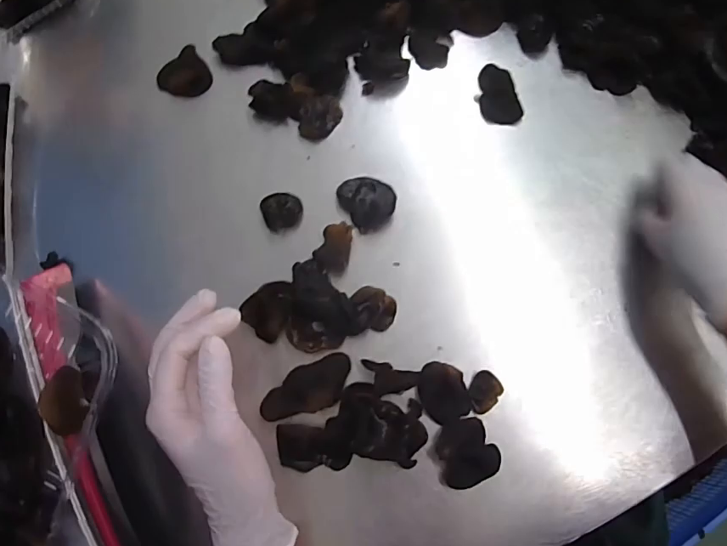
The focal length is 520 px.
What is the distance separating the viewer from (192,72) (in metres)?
0.39

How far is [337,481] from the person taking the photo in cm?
33.6

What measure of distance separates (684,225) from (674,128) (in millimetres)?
140

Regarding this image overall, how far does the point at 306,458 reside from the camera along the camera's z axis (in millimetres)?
328

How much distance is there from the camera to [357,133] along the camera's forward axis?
38.7 centimetres

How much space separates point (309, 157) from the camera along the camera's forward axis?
386 millimetres

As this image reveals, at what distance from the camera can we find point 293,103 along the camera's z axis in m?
0.38

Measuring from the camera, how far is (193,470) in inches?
10.31

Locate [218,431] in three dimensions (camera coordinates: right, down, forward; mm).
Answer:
(-77, 83, 259)

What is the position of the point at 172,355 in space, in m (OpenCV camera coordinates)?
(-0.105, 0.045, 0.272)

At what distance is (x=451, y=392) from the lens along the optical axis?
0.33 meters

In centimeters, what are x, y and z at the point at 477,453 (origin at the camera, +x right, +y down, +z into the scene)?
(7.3, 11.7, 31.9)

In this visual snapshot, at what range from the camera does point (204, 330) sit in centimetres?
28.0

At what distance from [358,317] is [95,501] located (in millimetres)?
206
